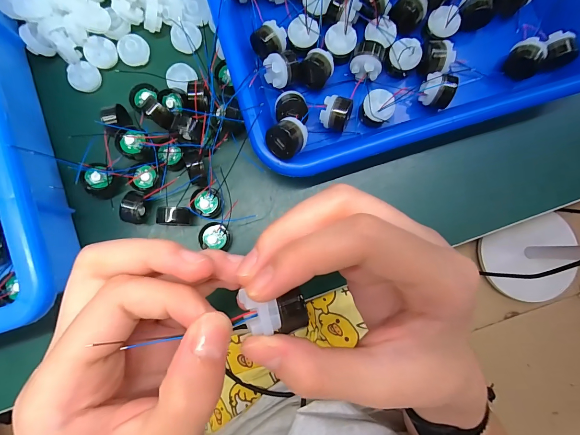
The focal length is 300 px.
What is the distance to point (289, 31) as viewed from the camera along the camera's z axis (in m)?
0.206

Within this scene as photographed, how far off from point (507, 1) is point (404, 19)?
7.6 centimetres

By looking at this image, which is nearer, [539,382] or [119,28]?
[119,28]

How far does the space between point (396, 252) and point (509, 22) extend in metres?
0.238

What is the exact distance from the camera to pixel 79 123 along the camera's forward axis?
0.721 feet

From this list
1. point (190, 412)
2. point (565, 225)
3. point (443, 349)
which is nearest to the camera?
point (190, 412)

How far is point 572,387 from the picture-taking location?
0.977 meters

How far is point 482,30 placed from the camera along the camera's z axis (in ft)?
0.726

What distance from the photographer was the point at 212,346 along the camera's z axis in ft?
0.318

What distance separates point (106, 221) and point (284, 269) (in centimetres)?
17.7

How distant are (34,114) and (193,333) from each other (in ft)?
0.690

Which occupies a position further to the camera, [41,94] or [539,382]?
[539,382]

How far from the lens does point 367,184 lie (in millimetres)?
215

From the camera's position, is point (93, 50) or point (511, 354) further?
point (511, 354)

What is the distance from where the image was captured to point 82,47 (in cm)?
21.0

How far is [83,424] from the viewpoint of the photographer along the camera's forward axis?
3.78 inches

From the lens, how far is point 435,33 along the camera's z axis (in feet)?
0.691

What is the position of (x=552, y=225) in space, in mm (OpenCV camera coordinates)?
(887, 27, 1010)

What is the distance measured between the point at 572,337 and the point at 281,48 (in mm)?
1332

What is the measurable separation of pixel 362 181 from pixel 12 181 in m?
0.205

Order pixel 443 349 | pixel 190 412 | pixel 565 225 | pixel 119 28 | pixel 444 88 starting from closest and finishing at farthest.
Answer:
pixel 190 412 → pixel 443 349 → pixel 444 88 → pixel 119 28 → pixel 565 225

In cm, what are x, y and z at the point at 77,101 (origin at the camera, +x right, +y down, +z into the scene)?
(-15.5, -8.5, 21.9)

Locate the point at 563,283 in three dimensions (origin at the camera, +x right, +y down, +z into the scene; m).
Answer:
(0.830, 0.200, 0.909)
